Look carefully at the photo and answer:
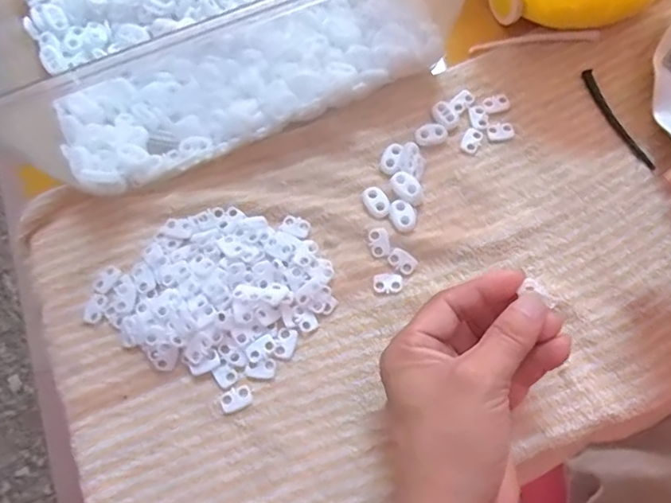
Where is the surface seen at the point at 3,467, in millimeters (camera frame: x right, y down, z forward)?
(-477, 312, 844)

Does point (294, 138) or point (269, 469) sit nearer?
point (269, 469)

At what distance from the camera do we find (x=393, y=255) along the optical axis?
0.358 m

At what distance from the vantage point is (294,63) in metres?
0.381

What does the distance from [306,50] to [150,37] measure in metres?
0.114

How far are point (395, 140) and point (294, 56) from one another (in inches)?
3.53

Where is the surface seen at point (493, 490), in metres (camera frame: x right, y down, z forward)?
(0.070, 0.107, 0.244)

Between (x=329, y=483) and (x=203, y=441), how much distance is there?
7.8 cm

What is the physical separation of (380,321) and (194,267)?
0.401ft

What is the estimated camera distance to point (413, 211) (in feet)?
1.181

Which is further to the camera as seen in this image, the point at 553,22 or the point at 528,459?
the point at 553,22

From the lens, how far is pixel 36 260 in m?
0.379

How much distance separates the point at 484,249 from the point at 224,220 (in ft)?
0.559

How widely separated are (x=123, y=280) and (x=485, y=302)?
228 millimetres

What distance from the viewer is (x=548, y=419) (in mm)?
319

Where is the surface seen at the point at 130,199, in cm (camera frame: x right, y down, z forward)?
(-13.6, -3.5, 38.3)

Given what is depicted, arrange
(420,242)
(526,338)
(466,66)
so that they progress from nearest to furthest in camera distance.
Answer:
1. (526,338)
2. (420,242)
3. (466,66)

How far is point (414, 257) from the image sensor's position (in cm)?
35.7

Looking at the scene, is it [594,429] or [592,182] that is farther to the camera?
[592,182]

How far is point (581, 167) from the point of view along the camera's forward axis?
369mm

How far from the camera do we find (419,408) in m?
0.259

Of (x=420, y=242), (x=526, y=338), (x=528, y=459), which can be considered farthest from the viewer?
(x=420, y=242)

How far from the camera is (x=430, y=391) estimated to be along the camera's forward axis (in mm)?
261
